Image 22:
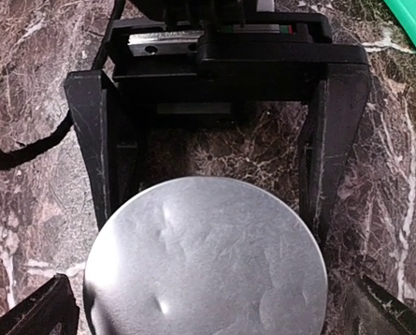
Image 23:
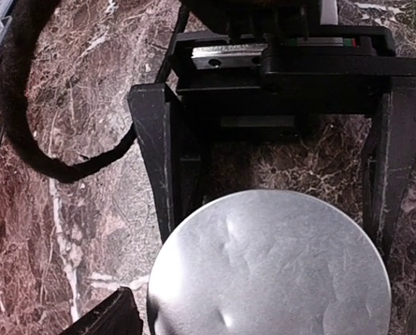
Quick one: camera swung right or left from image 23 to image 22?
Right.
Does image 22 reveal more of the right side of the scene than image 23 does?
Yes.
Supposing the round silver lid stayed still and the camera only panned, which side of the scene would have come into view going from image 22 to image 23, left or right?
Left.
